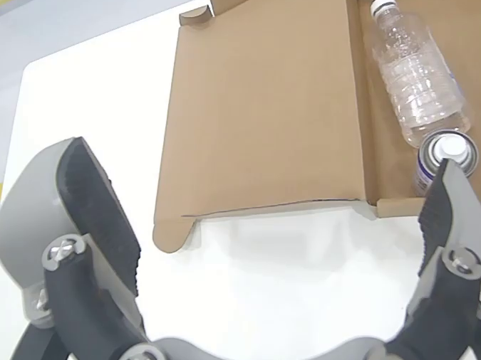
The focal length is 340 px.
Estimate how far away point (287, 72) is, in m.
0.399
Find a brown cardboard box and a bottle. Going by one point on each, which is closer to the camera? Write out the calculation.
Brown cardboard box: pixel (281, 112), depth: about 38.6 cm
Bottle: pixel (424, 92), depth: about 33.4 cm
Comparison: 33.4 < 38.6
Closer to the camera: bottle
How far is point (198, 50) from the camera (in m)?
0.499
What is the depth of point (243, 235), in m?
0.396
